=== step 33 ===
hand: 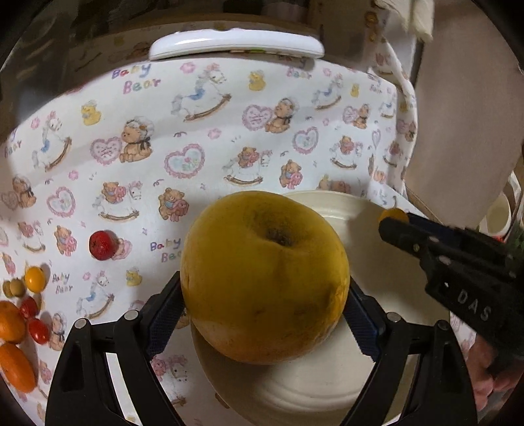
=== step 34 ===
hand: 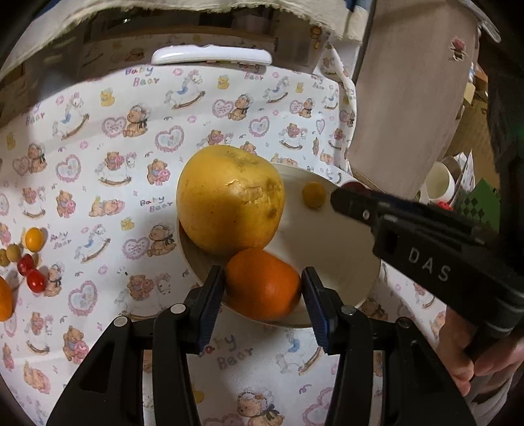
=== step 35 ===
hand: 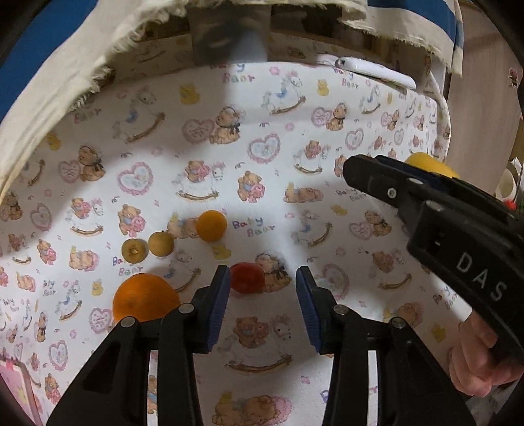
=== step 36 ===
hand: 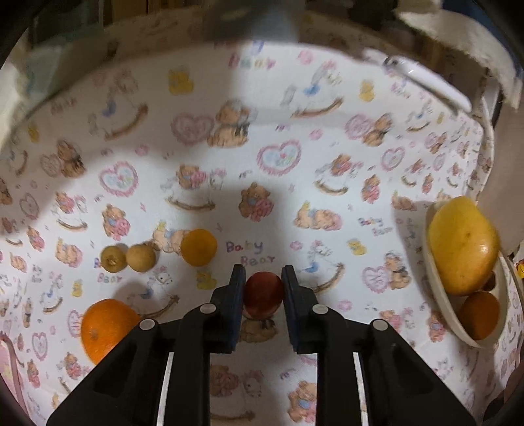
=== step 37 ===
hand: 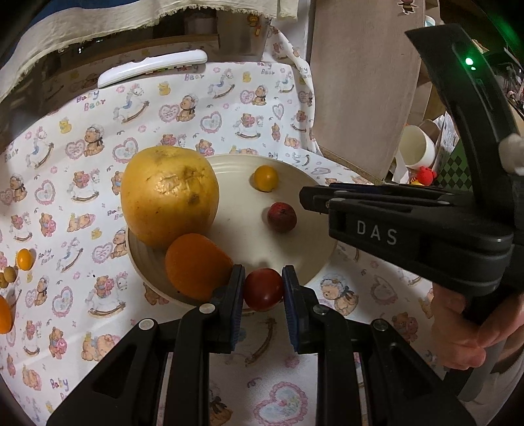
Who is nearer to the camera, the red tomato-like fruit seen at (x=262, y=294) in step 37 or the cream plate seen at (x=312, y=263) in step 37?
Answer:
Of the red tomato-like fruit seen at (x=262, y=294) in step 37 and the cream plate seen at (x=312, y=263) in step 37, the one in front from the camera's view is the red tomato-like fruit.
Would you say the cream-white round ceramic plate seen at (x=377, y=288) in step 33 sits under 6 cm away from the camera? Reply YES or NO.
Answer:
NO
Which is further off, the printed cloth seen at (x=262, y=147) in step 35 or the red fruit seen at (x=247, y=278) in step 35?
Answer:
Of the pair the printed cloth seen at (x=262, y=147) in step 35 and the red fruit seen at (x=247, y=278) in step 35, the one farther out is the printed cloth.
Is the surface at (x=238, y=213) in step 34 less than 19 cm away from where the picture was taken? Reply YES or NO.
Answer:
YES
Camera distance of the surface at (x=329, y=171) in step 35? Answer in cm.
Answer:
The camera sees the surface at (x=329, y=171) in step 35 at a depth of 24.4 cm.
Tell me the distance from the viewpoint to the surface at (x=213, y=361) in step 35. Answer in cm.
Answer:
From the look of it, the surface at (x=213, y=361) in step 35 is 10.4 cm from the camera.
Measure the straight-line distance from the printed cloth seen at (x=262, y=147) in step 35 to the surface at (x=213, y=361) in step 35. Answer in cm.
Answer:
A string stretched from the printed cloth seen at (x=262, y=147) in step 35 to the surface at (x=213, y=361) in step 35 would measure 19.0 cm.
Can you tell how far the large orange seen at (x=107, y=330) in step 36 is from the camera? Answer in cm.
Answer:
The range from the camera to the large orange seen at (x=107, y=330) in step 36 is 7.4 cm.
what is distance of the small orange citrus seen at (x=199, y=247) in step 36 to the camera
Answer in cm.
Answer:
Looking through the camera, the small orange citrus seen at (x=199, y=247) in step 36 is about 13.8 cm away.
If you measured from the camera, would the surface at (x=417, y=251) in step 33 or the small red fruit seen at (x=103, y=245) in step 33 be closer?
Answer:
Of the small red fruit seen at (x=103, y=245) in step 33 and the surface at (x=417, y=251) in step 33, the one nearer the lens is the surface at (x=417, y=251) in step 33.
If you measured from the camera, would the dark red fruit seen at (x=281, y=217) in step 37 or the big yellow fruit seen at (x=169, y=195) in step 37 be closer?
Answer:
Weighing the dark red fruit seen at (x=281, y=217) in step 37 against the big yellow fruit seen at (x=169, y=195) in step 37 for camera distance, the nearer is the big yellow fruit.
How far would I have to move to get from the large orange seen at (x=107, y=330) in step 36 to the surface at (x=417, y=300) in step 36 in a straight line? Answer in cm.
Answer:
The direct distance between the large orange seen at (x=107, y=330) in step 36 and the surface at (x=417, y=300) in step 36 works out to 23.3 cm.
